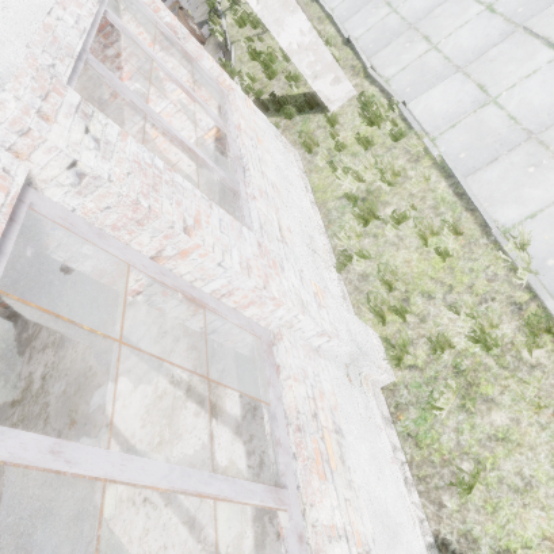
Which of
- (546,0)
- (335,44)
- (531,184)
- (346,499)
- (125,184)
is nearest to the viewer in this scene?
(125,184)

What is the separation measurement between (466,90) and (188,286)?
5.41 metres

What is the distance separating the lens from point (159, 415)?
17.2 ft

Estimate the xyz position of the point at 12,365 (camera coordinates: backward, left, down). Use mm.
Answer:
(-8379, 4827, 1555)

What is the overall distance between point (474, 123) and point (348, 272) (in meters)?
2.75

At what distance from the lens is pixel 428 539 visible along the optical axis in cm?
400

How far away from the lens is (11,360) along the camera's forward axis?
8.50 metres

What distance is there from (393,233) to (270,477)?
134 inches

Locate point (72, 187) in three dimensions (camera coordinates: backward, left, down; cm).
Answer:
(-241, 113, -51)

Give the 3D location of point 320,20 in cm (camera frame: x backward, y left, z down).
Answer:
(-1007, -108, -636)

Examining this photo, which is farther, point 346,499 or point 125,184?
point 346,499

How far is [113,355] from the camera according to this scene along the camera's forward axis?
645cm

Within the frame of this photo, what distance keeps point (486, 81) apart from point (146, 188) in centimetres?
560

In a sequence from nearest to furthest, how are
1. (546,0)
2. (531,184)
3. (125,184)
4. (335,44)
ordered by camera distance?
(125,184) → (531,184) → (546,0) → (335,44)

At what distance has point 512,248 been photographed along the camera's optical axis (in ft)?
14.9

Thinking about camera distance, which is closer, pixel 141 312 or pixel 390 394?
pixel 390 394

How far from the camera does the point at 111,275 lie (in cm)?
298

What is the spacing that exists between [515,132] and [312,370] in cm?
415

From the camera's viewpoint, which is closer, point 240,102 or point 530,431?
point 530,431

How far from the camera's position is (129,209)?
2580mm

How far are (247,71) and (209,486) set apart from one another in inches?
405

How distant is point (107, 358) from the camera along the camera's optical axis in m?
6.50

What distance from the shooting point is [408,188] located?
19.7 ft
